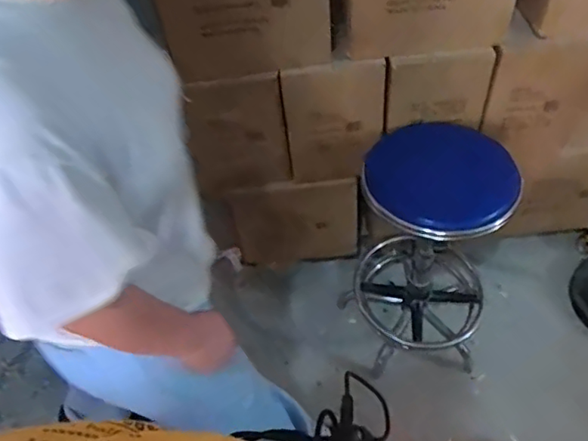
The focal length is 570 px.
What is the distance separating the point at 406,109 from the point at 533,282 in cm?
66.7

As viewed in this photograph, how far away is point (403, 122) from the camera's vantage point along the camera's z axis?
4.202ft

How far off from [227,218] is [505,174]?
663 mm

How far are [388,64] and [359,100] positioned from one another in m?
0.104

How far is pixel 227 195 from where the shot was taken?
135.6 centimetres

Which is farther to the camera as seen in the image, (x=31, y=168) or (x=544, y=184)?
(x=544, y=184)

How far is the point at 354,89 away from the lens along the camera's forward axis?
1.210m

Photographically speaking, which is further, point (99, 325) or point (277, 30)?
point (277, 30)

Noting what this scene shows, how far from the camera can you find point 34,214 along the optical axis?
52.1cm

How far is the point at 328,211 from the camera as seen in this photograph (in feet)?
4.800

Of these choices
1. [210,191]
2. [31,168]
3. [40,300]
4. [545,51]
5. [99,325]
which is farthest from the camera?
[210,191]

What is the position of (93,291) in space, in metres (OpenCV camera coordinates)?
(-0.203, 0.072, 0.573)

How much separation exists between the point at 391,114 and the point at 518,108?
0.932ft

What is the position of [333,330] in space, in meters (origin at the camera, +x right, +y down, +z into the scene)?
(0.109, 0.301, 1.551)

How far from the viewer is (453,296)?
4.993 ft

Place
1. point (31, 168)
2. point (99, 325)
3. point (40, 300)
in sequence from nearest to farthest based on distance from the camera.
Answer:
point (31, 168), point (40, 300), point (99, 325)

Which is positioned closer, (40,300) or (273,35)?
(40,300)

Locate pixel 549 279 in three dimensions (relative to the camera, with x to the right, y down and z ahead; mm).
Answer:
(714, 166, 1583)

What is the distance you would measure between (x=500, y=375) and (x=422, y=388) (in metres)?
0.200

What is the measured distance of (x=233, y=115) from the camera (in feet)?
3.964

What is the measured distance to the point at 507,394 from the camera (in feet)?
4.676

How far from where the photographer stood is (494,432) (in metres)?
1.412

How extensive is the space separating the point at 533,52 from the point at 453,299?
66.1 centimetres
